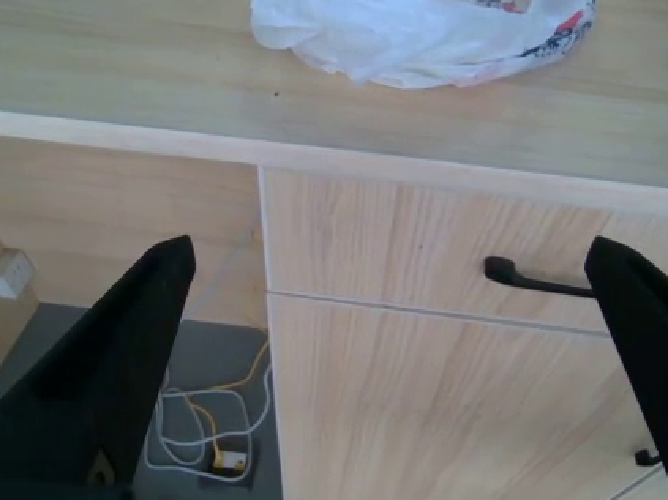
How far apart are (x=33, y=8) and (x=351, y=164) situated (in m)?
0.312

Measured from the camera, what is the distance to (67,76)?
0.371 metres

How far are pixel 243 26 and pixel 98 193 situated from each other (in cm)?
75.3

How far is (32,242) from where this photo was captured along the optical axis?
3.918ft

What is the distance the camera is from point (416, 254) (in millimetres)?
385

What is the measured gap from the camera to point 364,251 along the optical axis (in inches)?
15.38

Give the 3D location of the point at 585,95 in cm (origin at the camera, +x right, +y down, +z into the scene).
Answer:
(18.7, -11.5, 38.5)

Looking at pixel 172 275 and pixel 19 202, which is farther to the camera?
pixel 19 202

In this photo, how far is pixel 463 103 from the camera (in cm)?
36.9

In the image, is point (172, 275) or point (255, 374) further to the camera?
point (255, 374)

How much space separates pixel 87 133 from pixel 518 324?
0.353 meters

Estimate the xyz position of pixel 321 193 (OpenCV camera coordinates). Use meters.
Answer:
(-0.008, -0.038, 0.353)

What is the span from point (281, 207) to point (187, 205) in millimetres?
747

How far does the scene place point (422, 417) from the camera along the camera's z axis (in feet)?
1.885

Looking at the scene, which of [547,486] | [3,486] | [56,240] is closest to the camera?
[3,486]

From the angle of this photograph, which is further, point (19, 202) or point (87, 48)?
point (19, 202)

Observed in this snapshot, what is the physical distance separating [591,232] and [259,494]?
38.96 inches

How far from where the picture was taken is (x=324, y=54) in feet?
1.156

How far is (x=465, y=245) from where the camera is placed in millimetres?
372

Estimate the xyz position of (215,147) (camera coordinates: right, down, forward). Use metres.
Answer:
(-0.074, -0.064, 0.334)

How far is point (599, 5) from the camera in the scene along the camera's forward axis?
50.1 cm

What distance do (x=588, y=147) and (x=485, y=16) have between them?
0.108 m

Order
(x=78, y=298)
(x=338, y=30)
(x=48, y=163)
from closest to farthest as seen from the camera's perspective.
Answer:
(x=338, y=30) < (x=48, y=163) < (x=78, y=298)
